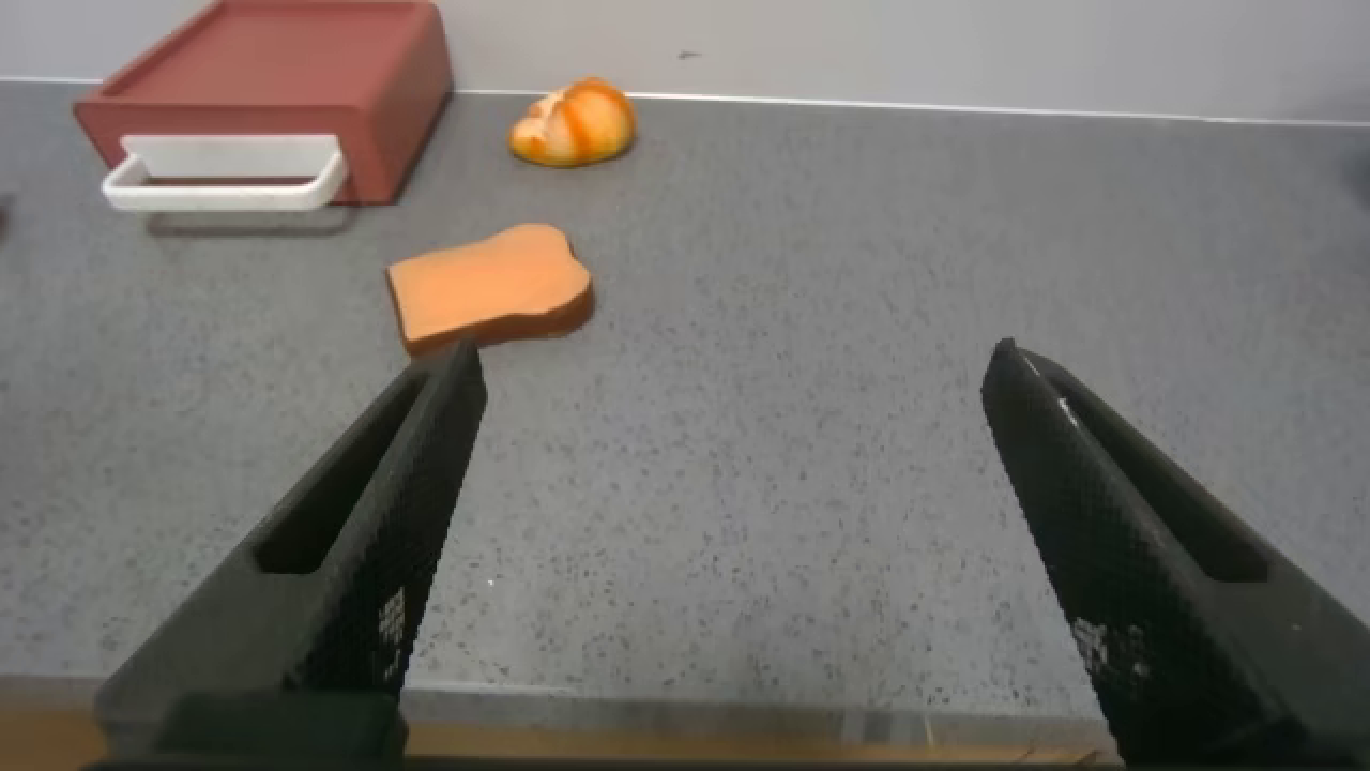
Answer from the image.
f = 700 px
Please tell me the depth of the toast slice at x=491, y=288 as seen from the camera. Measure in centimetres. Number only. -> 42.3
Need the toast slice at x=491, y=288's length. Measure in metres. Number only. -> 0.117
